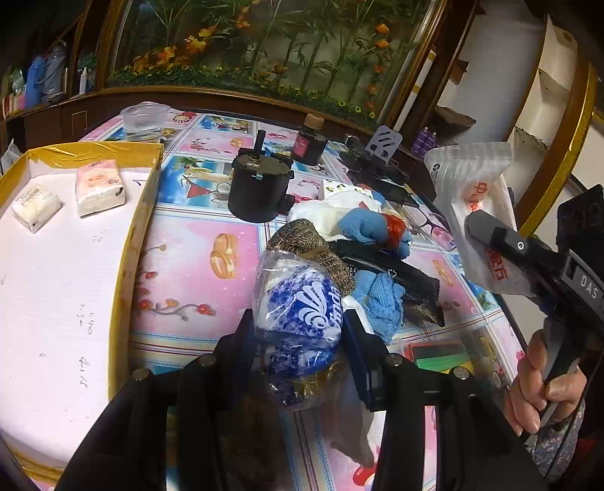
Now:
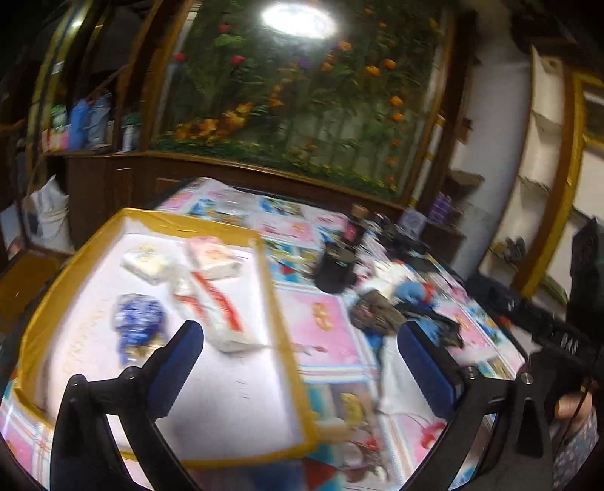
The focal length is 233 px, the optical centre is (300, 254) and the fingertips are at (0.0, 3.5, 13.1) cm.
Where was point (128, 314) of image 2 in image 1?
out of view
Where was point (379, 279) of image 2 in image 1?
[322, 203]
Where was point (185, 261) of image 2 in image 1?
[72, 197]
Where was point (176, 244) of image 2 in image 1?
[71, 178]
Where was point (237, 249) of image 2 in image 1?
[135, 171]
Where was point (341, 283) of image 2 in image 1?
[265, 207]
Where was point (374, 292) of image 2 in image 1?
[299, 222]
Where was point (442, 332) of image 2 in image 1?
[407, 293]
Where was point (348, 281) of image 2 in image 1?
[277, 204]
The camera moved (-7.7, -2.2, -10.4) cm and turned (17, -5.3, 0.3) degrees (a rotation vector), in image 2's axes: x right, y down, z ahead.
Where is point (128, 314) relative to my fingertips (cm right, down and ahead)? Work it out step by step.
Same point in image 1: out of view, so can't triangulate
Depth ≈ 16.0 cm
Right of the camera ≈ -15.3 cm
Down from the camera ≈ 5.3 cm
Offset = (right, down, depth) - fingertips = (-15.3, 5.3, 16.0) - (0.0, 3.5, 13.1) = (-15.3, 1.8, 2.9) cm
Between the fingers? no
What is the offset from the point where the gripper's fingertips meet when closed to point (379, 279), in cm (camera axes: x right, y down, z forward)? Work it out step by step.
Same point in image 1: (322, 203)
Lens distortion: too large to triangulate
Depth ≈ 36.6 cm
Right of the camera ≈ 13.0 cm
Down from the camera ≈ 4.1 cm
Offset = (right, down, depth) - fingertips = (13.0, 4.1, 36.6) - (0.0, 3.5, 13.1) = (13.0, 0.6, 23.5) cm
Between the fingers? no
